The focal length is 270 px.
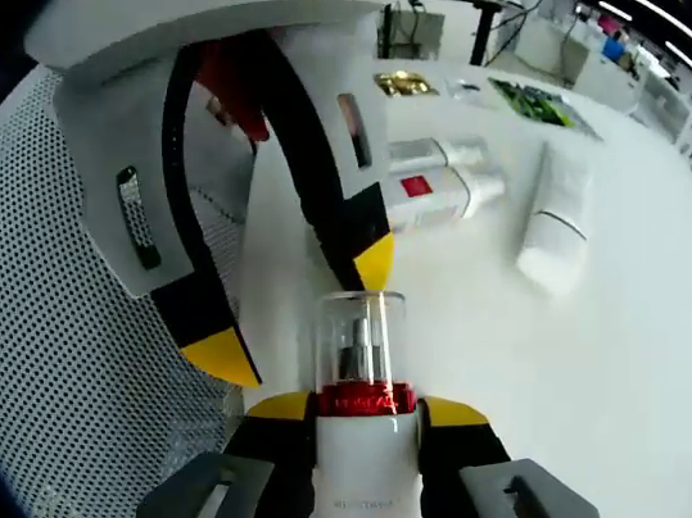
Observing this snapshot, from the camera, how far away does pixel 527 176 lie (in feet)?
0.608

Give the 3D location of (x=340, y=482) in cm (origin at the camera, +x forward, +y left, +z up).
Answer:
(7.0, 0.4, -7.7)

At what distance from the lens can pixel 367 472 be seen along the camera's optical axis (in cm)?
7.1

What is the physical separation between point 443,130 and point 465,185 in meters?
0.102

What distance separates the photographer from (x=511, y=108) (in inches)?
9.55

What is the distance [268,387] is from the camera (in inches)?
4.90

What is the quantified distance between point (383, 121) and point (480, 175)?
100 mm

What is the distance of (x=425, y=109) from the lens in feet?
0.765

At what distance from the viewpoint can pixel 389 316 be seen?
9.7 cm

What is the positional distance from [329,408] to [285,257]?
97 millimetres

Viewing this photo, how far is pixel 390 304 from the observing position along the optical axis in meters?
0.098

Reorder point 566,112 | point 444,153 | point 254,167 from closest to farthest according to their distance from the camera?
1. point 444,153
2. point 254,167
3. point 566,112

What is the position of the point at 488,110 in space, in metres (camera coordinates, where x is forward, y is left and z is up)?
(0.236, -0.151, 0.166)

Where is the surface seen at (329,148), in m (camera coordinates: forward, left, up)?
(0.078, 0.005, 0.034)

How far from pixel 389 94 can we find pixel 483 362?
10.49 inches

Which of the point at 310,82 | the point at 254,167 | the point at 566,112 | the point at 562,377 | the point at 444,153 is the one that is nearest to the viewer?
the point at 310,82

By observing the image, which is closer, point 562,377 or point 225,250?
point 562,377

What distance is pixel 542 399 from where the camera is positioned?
0.352 ft

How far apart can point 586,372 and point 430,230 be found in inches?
5.58

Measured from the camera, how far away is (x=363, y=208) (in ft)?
0.318

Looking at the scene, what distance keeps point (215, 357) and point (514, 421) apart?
0.146m

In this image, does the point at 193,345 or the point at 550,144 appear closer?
the point at 193,345

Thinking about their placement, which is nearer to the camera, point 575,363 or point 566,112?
point 575,363
